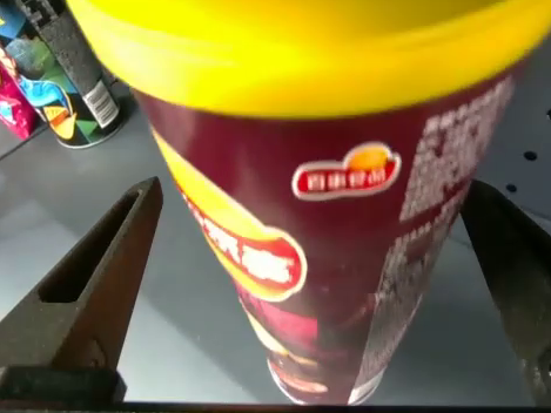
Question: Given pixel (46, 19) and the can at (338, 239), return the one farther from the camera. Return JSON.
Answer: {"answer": "pixel (46, 19)"}

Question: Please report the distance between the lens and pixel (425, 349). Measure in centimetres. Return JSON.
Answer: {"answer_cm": 21}

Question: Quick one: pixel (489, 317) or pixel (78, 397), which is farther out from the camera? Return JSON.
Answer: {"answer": "pixel (489, 317)"}

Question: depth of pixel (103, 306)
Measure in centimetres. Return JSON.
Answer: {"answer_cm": 8}

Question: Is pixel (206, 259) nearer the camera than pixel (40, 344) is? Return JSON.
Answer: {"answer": false}

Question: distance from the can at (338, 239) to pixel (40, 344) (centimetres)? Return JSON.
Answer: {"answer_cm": 6}

